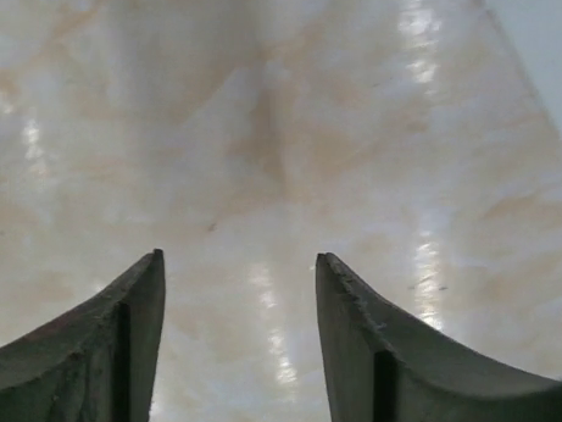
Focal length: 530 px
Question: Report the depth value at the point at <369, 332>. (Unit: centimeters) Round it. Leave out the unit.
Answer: 9

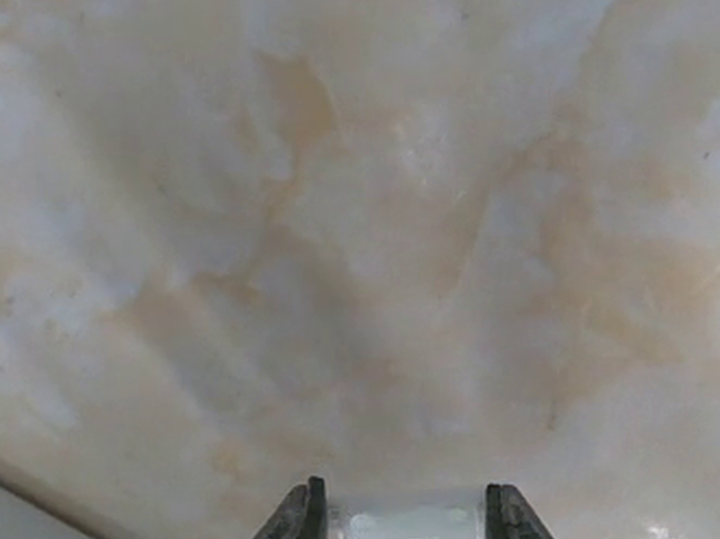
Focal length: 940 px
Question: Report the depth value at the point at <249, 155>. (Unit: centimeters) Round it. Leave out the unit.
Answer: 21

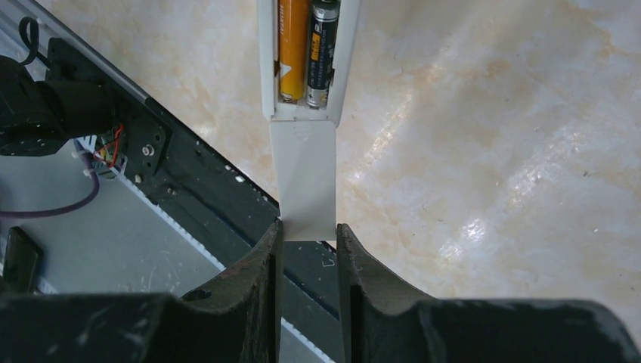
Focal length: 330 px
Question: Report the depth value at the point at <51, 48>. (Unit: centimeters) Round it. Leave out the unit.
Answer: 39

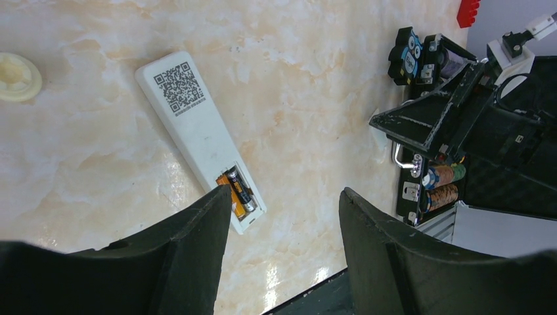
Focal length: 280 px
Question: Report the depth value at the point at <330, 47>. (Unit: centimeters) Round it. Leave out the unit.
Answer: 31

